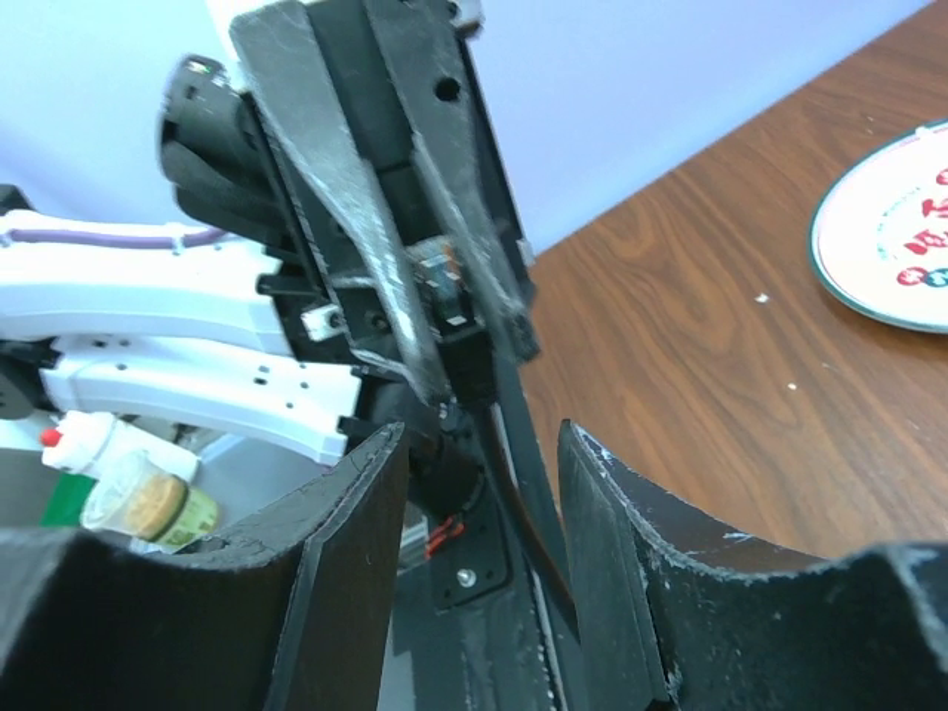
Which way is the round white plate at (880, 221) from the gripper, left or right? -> right
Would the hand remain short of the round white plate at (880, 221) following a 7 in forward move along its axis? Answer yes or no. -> yes
